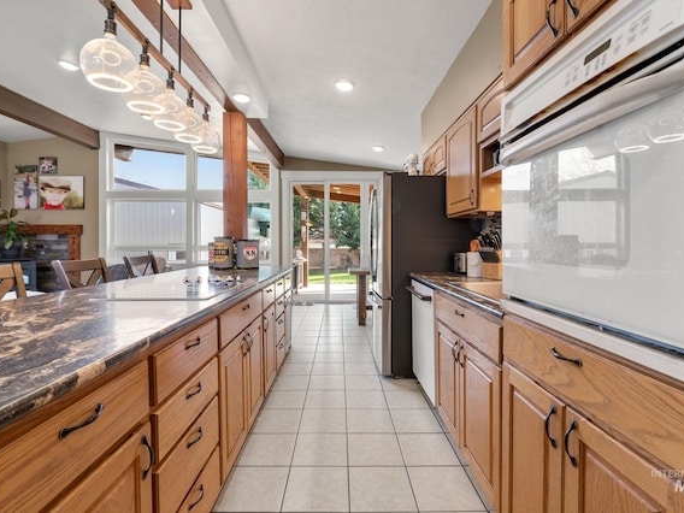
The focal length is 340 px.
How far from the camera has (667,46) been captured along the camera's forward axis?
57cm

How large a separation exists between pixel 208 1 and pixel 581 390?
258 cm

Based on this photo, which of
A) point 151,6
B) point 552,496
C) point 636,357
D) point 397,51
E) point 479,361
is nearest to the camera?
point 636,357

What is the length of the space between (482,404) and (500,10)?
204 centimetres

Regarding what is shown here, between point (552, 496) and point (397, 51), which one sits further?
point (397, 51)

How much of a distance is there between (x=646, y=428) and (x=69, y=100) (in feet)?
20.7

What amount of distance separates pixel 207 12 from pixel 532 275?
2295mm

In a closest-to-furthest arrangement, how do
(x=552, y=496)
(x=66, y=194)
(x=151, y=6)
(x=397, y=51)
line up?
(x=552, y=496), (x=151, y=6), (x=397, y=51), (x=66, y=194)

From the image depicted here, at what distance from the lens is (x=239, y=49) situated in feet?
8.43

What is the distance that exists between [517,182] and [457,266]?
1.59 metres

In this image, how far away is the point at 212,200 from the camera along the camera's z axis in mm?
6201

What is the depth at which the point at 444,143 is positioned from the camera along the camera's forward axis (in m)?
2.66

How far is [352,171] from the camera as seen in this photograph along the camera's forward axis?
621 centimetres

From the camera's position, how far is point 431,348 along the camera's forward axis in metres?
2.11

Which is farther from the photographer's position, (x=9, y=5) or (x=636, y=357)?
(x=9, y=5)

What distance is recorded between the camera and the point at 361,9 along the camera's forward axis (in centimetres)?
213

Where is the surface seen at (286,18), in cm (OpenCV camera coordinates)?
(-38, -162, 230)

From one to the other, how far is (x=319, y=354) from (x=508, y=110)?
9.00ft

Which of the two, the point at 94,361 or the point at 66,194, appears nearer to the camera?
the point at 94,361

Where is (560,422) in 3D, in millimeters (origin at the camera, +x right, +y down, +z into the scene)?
(553, 418, 830)

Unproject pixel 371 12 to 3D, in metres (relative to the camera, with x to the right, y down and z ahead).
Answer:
(0.19, -1.57, 2.15)

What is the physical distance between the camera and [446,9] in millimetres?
2034

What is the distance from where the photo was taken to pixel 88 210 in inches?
241
